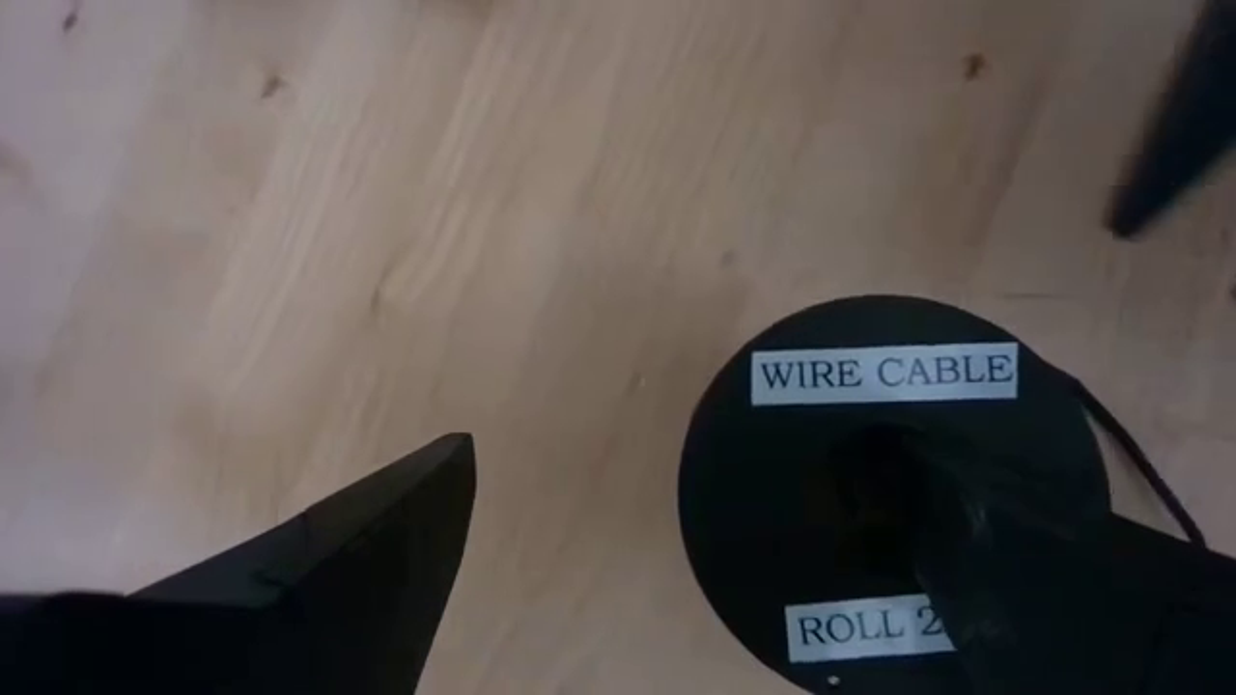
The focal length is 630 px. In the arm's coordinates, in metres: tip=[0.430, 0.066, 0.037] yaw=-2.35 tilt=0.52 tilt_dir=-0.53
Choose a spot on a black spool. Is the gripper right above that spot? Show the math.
Black spool: pixel (775, 481)
Where the gripper would land: (679, 461)
Error right in the picture ≈ 0.016 m
Error up in the picture ≈ -0.004 m
Picture right, in the arm's axes = (cos(yaw), sin(yaw)) = (cos(-2.35), sin(-2.35)) = (-0.703, -0.711)
Picture up, in the arm's axes = (-sin(yaw), cos(yaw)) = (0.711, -0.703)
Move = error right × picture right + error up × picture up = 0.016 × (-0.703, -0.711) + (-0.004) × (0.711, -0.703) = (-0.014, -0.009) m
Target = tip + move = (0.430, 0.066) + (-0.014, -0.009) = (0.416, 0.057) m
Distance to move = √((-0.014)² + (-0.009)²) = 0.017 m
Lined up (within 0.02 m)? 0.017 < 0.02, so yes
